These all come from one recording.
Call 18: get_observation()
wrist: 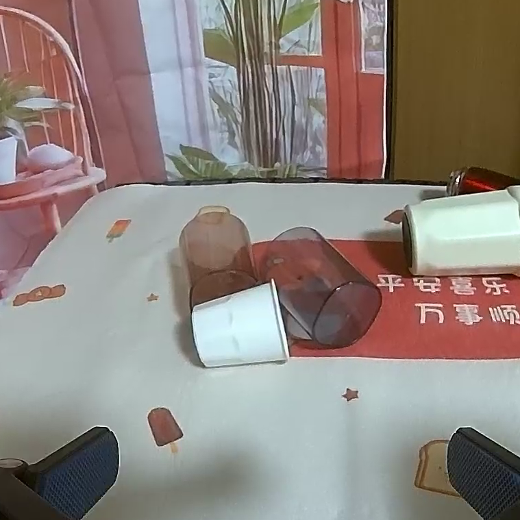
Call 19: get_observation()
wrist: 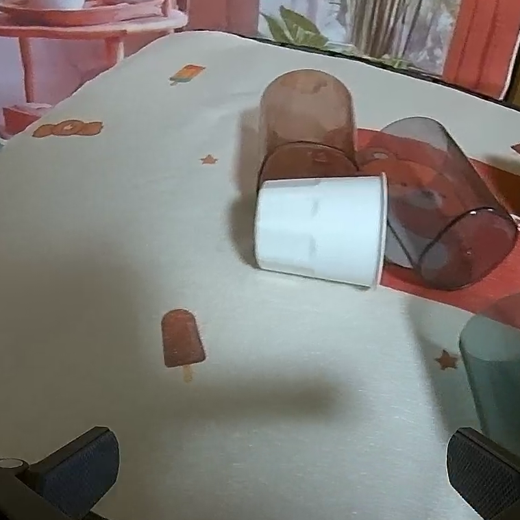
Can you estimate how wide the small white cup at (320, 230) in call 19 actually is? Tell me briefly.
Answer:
Approximately 6.7cm.
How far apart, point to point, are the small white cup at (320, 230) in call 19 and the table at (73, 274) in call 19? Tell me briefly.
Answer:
About 14.4cm.
